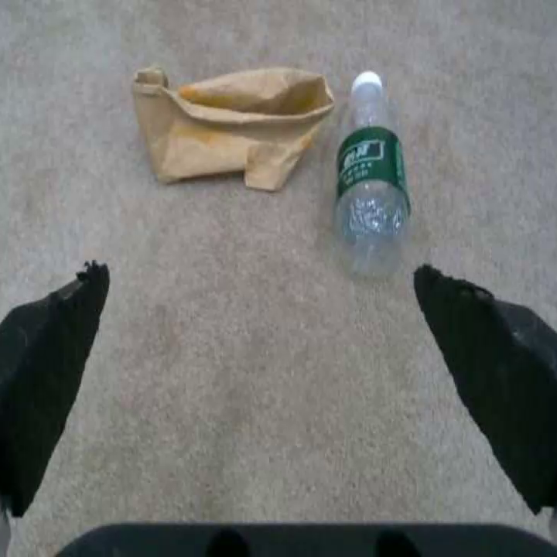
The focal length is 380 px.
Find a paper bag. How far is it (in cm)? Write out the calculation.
Position in the image: (232, 124)
Edges: (139, 129), (319, 129)
Apparent size = 319 - 139 = 180 px
Actual size ≈ 17.2 cm
Distance from the camera = focal length · actual size / apparent size = 380 · 17.2 / 180 = 36.3 cm
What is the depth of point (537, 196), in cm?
37.5
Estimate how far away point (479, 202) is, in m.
0.372
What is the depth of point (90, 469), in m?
0.263
